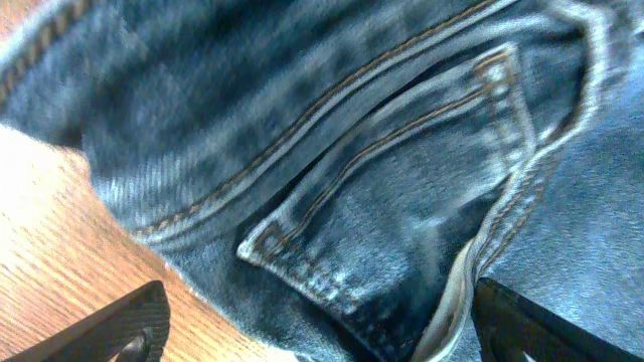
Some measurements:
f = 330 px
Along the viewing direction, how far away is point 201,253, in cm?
~6.8 cm.
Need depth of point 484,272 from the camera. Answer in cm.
~10.2 cm.
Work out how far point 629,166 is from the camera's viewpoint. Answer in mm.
~100 mm.
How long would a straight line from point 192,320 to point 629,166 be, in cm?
~14.7 cm.
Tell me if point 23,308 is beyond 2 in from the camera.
Yes.
